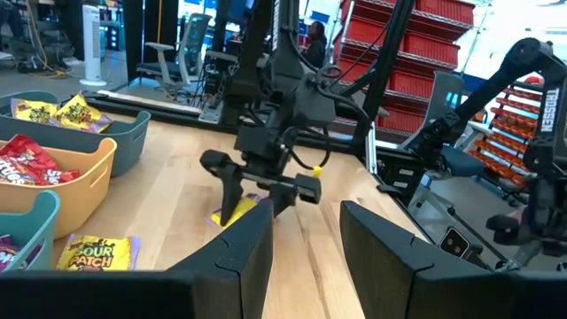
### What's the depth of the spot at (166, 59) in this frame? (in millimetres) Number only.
3300

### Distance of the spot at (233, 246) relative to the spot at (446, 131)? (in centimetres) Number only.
94.7

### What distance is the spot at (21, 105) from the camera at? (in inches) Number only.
18.2

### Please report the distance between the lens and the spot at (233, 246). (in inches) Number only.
2.7

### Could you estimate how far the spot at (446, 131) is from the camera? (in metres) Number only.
0.865

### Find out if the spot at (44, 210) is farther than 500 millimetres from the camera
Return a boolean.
false

